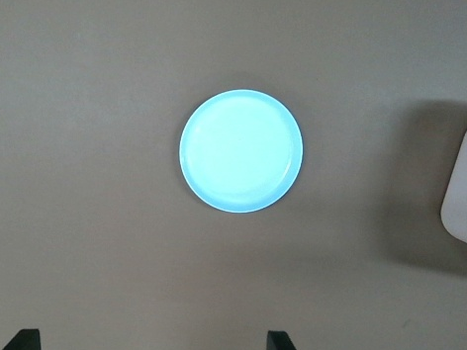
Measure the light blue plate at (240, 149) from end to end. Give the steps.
Actual size: about 18.6 cm
Opposite edges: (179, 151), (302, 151)
Size in the image = 302 - 179 = 123 px
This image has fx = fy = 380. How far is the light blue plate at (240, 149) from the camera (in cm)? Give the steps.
Distance from the camera = focal length * actual size / size in the image = 380 * 18.6 / 123 = 57.5 cm
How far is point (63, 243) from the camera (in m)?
0.648
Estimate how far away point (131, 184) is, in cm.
62.2
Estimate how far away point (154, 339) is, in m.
0.665
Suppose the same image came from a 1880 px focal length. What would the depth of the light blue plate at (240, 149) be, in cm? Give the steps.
Distance from the camera = focal length * actual size / size in the image = 1880 * 18.6 / 123 = 284.3 cm
